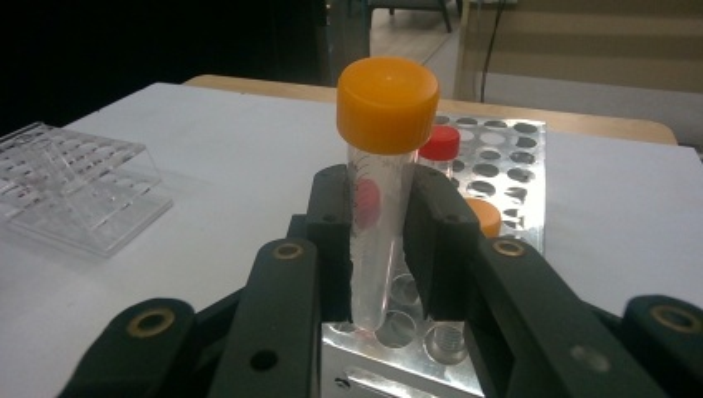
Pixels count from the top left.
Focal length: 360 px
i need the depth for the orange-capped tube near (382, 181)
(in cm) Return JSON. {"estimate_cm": 8.0}
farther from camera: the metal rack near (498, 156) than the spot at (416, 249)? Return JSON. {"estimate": true}
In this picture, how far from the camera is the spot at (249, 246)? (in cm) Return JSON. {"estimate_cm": 31.7}
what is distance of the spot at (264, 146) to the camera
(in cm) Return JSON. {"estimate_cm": 45.2}
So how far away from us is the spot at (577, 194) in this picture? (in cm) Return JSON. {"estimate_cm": 34.3}
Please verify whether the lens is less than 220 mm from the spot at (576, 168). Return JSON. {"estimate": false}
